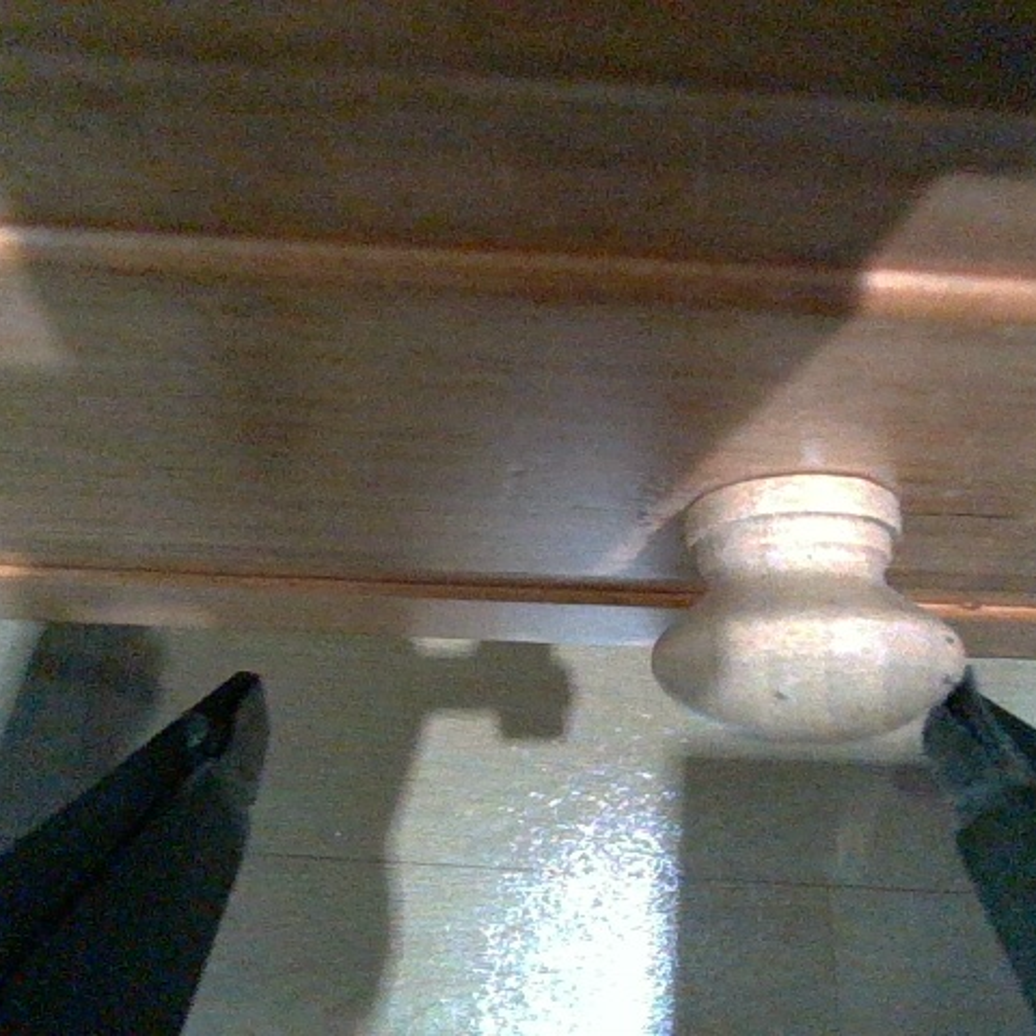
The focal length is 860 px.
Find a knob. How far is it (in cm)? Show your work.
Pixel: (808, 611)
Opposite edges: (809, 471), (809, 741)
Size in pixels = 741 − 471 = 270 px
Real size ≈ 2.7 cm
Depth = focal length × real size / size in pixels = 860 × 2.7 / 270 = 8.6 cm
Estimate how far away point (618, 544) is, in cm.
11.0
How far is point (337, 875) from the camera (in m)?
0.440
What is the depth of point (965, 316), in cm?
6.3
